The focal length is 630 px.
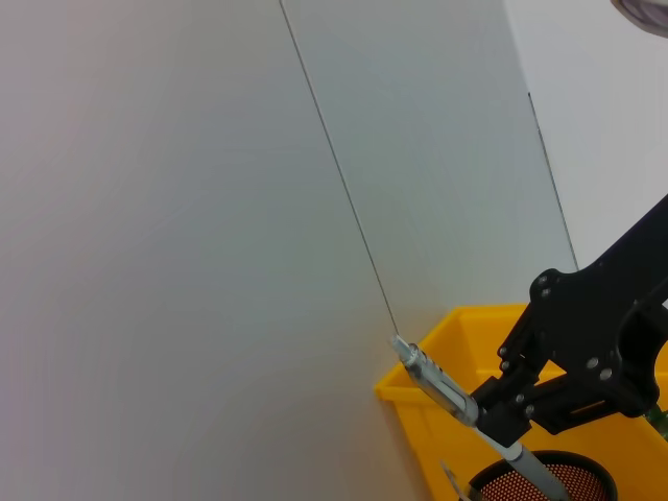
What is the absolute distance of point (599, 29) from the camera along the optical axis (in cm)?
70.8

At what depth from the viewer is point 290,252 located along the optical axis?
429mm

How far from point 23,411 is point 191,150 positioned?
0.547 ft

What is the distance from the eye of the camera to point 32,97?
305 millimetres

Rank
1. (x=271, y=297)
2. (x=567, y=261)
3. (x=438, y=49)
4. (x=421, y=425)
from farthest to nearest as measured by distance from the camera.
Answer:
(x=567, y=261)
(x=438, y=49)
(x=421, y=425)
(x=271, y=297)

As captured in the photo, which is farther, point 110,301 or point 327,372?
point 327,372

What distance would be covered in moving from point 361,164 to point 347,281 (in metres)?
0.096

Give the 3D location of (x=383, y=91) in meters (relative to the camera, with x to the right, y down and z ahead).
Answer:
(0.048, -0.136, 0.534)

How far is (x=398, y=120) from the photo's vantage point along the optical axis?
54.6 cm

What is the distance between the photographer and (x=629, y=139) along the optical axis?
2.424 feet

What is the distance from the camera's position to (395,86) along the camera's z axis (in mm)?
547

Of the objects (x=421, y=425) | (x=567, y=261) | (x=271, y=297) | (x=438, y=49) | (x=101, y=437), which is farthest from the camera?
(x=567, y=261)

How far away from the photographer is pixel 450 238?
0.595m

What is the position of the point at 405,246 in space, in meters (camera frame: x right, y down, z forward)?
(0.067, -0.005, 0.535)

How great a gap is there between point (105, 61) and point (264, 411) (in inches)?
8.75

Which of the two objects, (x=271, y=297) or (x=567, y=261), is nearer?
(x=271, y=297)

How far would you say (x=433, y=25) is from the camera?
610 millimetres

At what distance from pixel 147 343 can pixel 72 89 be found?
0.136 meters

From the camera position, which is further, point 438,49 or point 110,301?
point 438,49

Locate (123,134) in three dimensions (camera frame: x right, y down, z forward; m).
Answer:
(-0.108, -0.063, 0.340)

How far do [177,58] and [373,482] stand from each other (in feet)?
1.052

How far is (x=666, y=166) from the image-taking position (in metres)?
0.732

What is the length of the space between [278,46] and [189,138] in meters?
0.111
